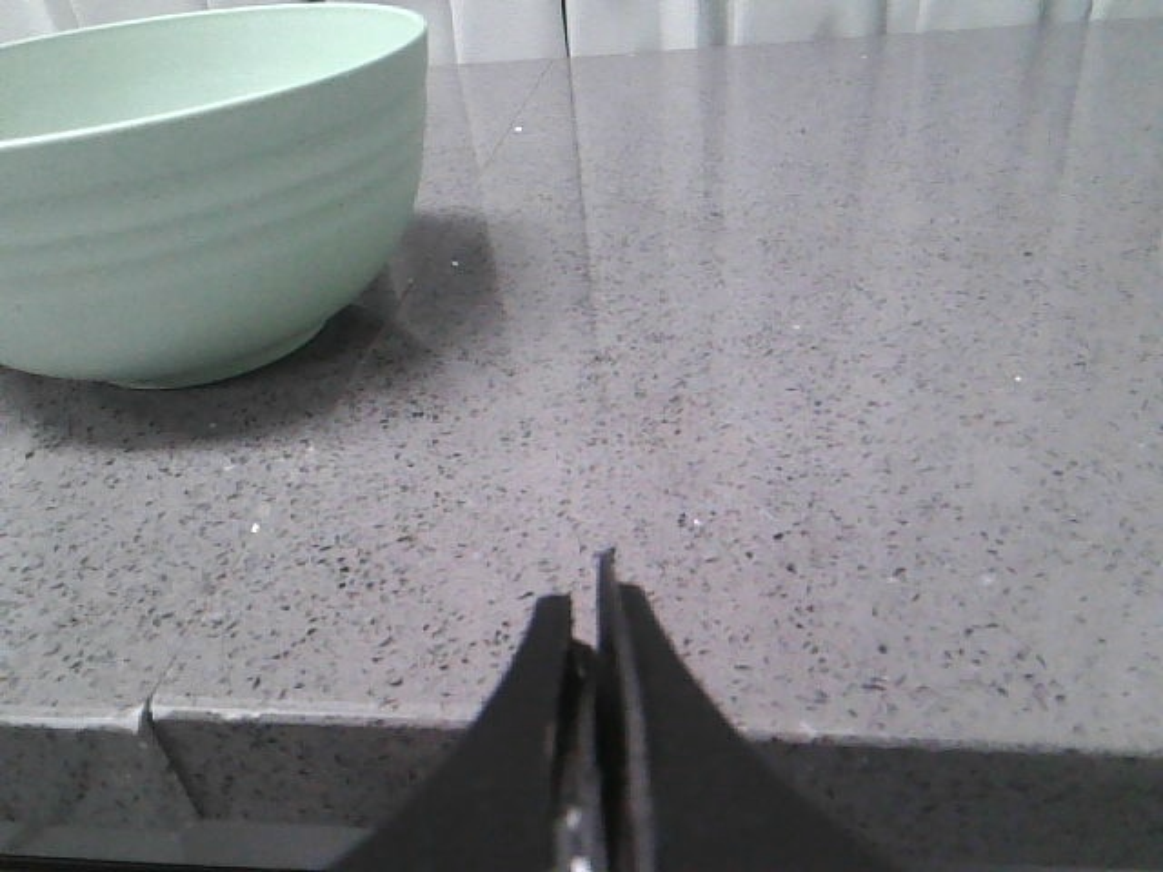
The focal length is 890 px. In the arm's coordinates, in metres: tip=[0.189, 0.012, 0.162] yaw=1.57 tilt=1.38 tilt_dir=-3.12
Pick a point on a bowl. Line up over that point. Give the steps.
Bowl: pixel (202, 202)
Where the gripper would land: below the picture
Error right in the picture ≈ -0.096 m
Error up in the picture ≈ 0.140 m
Picture right, in the arm's axes = (cos(yaw), sin(yaw)) = (cos(1.57), sin(1.57)) = (0.001, 1.000)
Picture up, in the arm's axes = (-sin(yaw), cos(yaw)) = (-1.000, 0.001)
Move = error right × picture right + error up × picture up = -0.096 × (0.001, 1.000) + 0.140 × (-1.000, 0.001) = (-0.140, -0.096) m
Goal = tip + move = (0.189, 0.012) + (-0.140, -0.096) = (0.049, -0.084) m
Distance to move = √((-0.140)² + (-0.096)²) = 0.170 m
Already lined up (within 0.02 m)? 0.170 ≥ 0.02, so no
